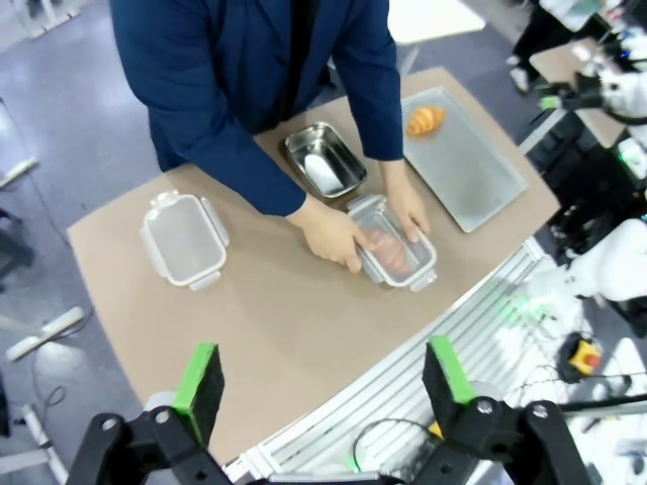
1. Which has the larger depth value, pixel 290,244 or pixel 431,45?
Pixel 431,45 is further.
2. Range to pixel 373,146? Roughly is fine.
Depth: 734 millimeters.
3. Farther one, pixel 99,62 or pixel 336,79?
I think pixel 99,62.
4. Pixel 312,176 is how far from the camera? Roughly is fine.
Approximately 832 millimeters.
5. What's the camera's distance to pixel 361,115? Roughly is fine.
It's about 722 millimeters away.
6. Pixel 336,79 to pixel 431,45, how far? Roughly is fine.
Approximately 1386 millimeters.
